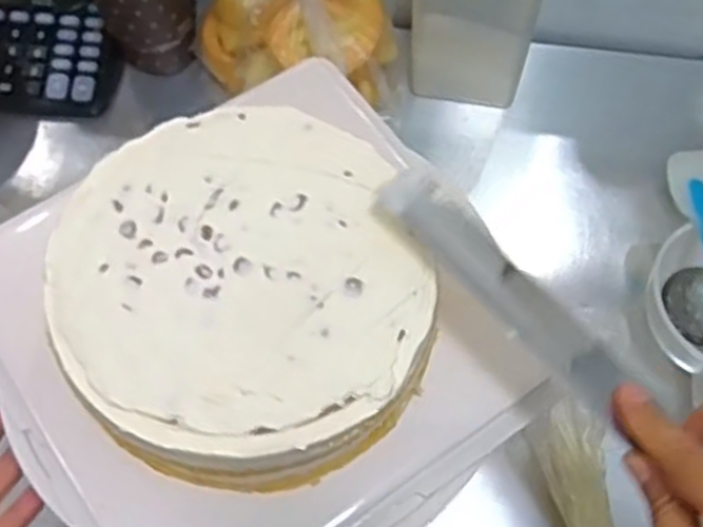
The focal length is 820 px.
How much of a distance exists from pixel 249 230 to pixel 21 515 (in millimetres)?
199

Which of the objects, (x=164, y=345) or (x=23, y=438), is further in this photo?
(x=23, y=438)

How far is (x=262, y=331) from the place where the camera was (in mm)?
384

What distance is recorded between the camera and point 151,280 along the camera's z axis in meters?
0.398

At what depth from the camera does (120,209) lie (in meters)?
0.420

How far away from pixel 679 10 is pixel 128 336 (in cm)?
58.1

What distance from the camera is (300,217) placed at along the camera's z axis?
41.5 cm

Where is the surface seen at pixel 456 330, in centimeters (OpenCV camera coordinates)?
(5.8, 3.7, 44.3)

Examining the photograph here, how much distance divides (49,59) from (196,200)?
375 millimetres

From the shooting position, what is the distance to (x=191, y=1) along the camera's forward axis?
713 mm

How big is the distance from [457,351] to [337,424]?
9.8 cm

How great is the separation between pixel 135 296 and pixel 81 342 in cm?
3.2

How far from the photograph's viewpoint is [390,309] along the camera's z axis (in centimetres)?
39.2

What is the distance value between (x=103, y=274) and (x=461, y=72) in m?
0.403

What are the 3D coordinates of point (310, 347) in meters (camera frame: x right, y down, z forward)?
(-0.019, 0.040, 0.382)

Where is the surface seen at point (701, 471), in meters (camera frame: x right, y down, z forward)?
(0.139, 0.083, 0.312)

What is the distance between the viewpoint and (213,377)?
1.241 feet

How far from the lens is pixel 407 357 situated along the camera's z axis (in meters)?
0.383

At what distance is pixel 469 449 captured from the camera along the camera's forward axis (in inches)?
17.00
